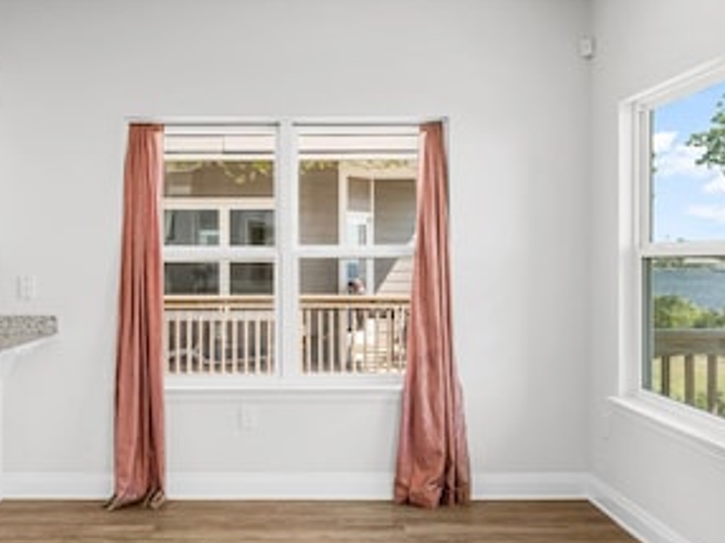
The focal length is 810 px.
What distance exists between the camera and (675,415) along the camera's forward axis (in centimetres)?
365

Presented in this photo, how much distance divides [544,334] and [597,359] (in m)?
0.29

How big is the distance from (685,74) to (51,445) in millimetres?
3465

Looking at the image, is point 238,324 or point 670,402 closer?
point 670,402

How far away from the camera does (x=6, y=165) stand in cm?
405

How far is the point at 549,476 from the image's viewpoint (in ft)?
14.4

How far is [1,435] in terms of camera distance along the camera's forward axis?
4060 mm

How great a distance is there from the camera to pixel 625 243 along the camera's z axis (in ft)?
13.2

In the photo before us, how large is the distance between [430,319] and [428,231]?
46 cm

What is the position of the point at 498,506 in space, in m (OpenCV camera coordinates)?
(0.68, 1.20, 4.20)

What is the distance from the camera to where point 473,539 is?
12.2ft

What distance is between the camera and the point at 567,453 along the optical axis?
4.40m

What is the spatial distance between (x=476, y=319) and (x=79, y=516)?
224 centimetres

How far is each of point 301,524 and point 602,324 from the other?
1.80 m

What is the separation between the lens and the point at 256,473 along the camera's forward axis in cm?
424

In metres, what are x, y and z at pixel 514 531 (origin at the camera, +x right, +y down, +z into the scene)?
(0.68, 1.20, 3.82)

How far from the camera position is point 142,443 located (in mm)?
4094

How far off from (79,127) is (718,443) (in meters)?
3.26

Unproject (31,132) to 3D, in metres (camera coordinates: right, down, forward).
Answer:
(-1.73, -0.72, 4.07)
